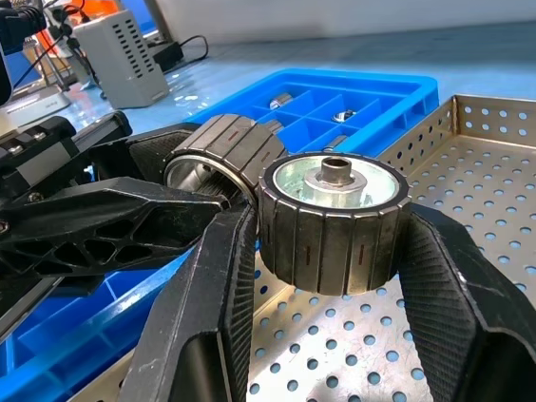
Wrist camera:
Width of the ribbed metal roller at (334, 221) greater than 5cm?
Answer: No.
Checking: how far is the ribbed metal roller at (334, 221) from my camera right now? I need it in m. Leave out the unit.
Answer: 0.076
